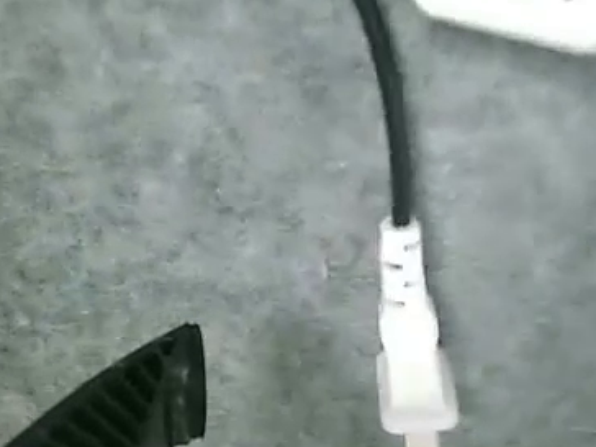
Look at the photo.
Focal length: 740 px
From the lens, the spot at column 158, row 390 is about 111 millimetres away.
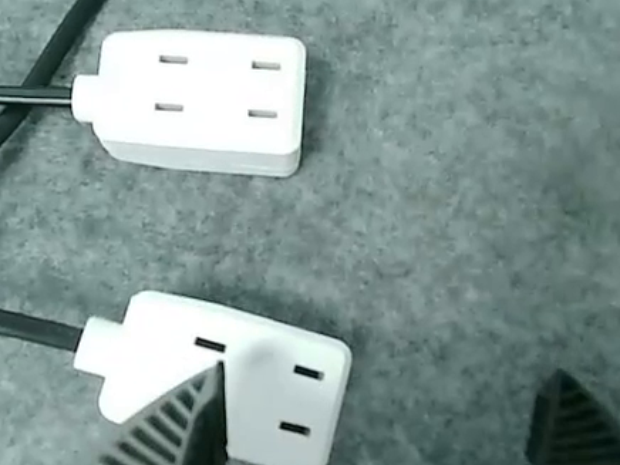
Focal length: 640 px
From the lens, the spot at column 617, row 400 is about 154 millimetres away.
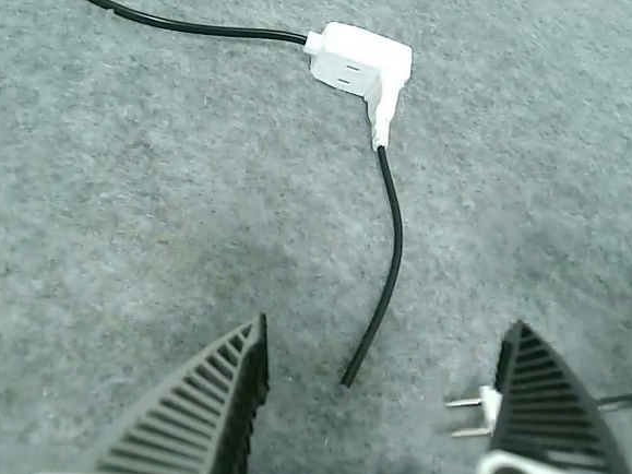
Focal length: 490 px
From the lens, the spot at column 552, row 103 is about 358 millimetres away.
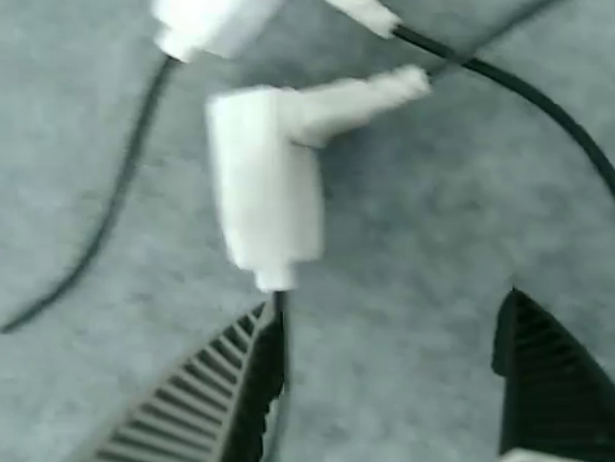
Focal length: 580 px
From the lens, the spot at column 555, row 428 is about 83 millimetres away.
